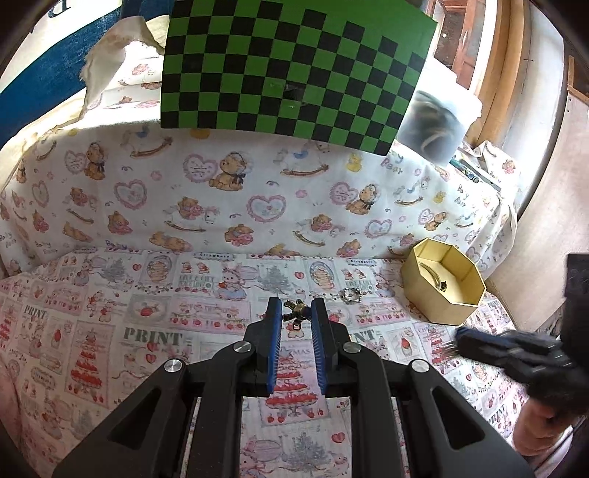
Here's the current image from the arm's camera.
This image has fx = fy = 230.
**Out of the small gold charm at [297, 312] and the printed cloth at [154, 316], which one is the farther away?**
the printed cloth

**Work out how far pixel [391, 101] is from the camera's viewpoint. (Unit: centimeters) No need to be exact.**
about 13 centimeters

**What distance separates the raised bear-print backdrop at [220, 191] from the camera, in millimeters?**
about 183 millimeters

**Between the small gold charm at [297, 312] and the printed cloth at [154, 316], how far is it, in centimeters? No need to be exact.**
about 12 centimeters

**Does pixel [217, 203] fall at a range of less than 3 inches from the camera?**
no

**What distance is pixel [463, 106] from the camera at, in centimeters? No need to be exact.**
about 16 centimeters

